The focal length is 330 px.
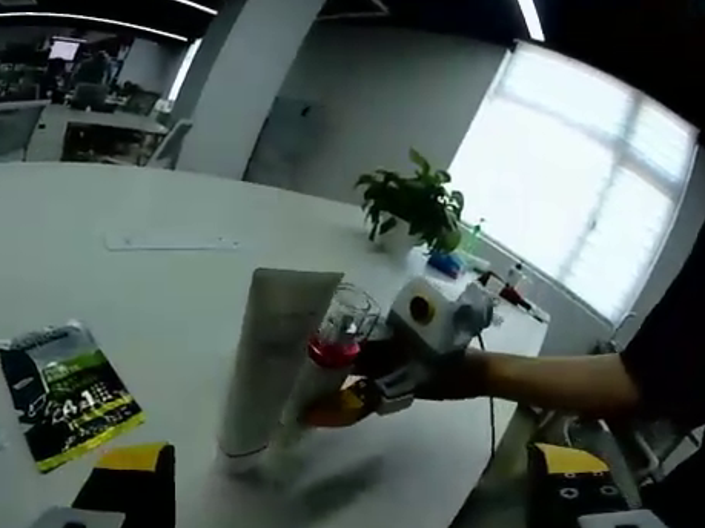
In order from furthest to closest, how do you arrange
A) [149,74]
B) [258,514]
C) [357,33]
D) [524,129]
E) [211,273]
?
[149,74], [357,33], [524,129], [211,273], [258,514]

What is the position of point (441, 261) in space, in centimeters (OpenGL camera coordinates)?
(34.8, 1.3, -124.1)

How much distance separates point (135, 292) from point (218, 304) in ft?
0.401

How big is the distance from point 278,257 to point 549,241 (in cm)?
215.3

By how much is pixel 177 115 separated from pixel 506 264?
321.3 cm

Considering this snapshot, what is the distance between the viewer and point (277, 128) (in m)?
3.661

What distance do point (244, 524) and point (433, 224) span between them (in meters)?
0.956

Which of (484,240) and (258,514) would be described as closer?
(258,514)

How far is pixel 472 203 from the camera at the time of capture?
2463 mm

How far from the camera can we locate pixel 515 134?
222.2 cm

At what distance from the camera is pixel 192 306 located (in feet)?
1.306

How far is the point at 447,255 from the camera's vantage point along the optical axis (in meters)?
1.231

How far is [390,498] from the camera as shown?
0.250 metres

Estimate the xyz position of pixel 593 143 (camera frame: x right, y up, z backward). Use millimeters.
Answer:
(1802, 981, -1835)

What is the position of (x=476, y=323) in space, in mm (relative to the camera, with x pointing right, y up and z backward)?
(112, -51, -273)

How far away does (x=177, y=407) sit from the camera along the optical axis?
24.8cm

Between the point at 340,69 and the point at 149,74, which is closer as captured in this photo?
the point at 340,69

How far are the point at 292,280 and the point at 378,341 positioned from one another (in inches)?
6.35

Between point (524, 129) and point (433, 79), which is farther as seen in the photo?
point (433, 79)

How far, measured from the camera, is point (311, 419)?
0.227 meters

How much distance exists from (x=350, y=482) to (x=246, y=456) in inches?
4.37

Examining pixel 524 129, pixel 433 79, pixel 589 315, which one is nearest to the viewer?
pixel 589 315

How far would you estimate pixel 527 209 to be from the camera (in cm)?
219.4
